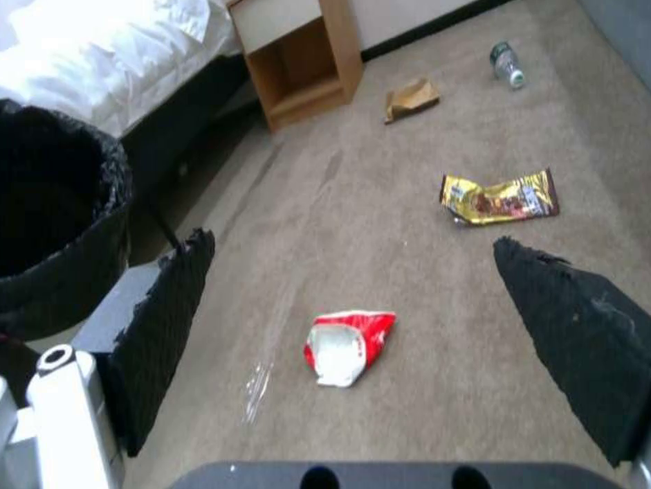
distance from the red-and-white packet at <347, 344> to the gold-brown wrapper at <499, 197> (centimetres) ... 36.7
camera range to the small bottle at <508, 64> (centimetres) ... 93.5
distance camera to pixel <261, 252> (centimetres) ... 91.5
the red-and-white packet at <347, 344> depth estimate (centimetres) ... 55.2
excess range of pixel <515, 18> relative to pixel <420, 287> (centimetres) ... 64.6
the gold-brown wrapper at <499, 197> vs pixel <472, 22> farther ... pixel <472, 22>
